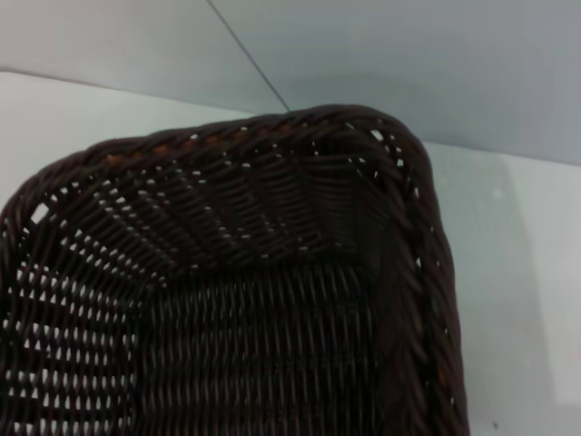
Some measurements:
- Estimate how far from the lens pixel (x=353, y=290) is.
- About 31.0 cm.
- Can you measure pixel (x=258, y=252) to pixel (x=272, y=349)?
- About 5.7 cm.
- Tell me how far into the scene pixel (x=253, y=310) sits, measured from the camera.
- About 32.4 cm.
